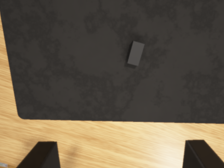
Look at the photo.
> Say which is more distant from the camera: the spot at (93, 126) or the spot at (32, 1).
The spot at (93, 126)
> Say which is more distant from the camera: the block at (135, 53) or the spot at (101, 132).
The spot at (101, 132)
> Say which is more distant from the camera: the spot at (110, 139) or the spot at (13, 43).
The spot at (110, 139)
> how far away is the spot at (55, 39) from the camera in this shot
378 mm
